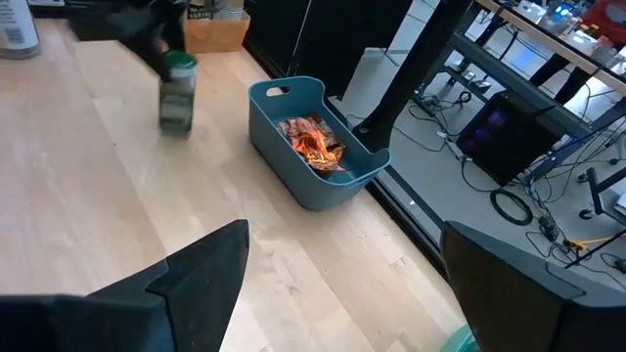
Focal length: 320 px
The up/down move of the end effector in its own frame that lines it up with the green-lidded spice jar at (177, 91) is 0.018 meters up.
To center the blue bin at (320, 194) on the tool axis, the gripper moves 0.004 meters left and 0.104 meters down.
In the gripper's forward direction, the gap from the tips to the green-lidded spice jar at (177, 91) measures 0.310 meters.
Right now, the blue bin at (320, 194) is 0.289 meters from the gripper tips.
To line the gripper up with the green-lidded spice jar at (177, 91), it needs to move 0.183 meters left.
